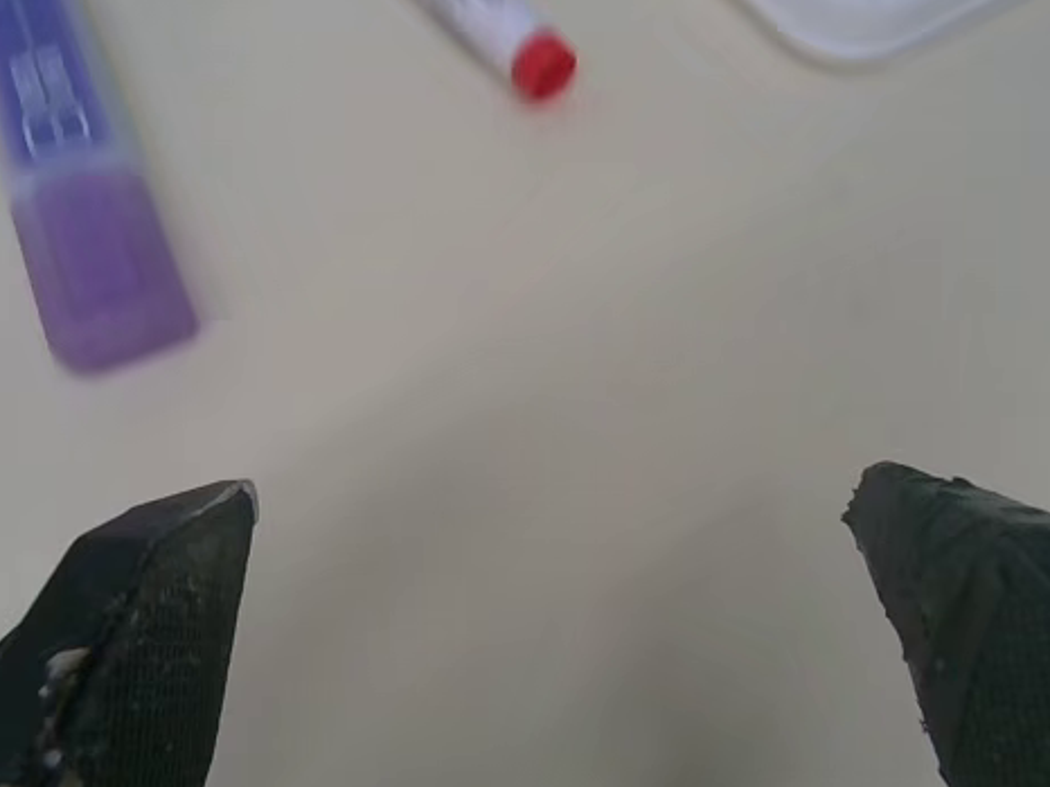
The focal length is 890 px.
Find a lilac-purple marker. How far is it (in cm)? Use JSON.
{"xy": [107, 280], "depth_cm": 17.1}
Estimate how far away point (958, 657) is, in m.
0.08
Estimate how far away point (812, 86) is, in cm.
20.7
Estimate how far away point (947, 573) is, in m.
0.08
